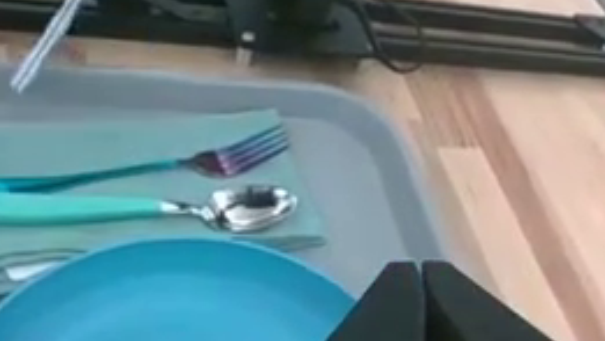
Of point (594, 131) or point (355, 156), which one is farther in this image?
point (594, 131)

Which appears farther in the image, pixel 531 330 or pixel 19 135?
pixel 19 135

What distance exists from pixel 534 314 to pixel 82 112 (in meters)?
0.340

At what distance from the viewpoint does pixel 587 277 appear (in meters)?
0.554

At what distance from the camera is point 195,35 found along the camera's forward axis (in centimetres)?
60.3

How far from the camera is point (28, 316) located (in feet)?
1.271

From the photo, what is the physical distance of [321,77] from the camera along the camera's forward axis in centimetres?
62.6

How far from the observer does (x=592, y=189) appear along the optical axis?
629 mm

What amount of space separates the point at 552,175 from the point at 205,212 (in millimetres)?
308

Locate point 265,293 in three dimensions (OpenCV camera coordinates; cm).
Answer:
(-2.1, 7.1, 44.3)

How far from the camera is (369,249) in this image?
510mm

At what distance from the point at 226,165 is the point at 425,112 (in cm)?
19.7

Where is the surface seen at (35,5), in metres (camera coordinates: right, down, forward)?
(-0.197, -0.122, 0.570)

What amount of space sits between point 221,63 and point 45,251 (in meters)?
0.227

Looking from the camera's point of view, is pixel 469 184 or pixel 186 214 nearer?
pixel 186 214

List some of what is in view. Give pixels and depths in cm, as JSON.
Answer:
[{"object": "fork", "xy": [147, 165], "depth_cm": 50.1}, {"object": "teal-handled spoon", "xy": [124, 209], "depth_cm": 46.6}]

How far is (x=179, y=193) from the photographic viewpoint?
19.49 inches

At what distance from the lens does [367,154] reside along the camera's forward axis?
56.8 cm
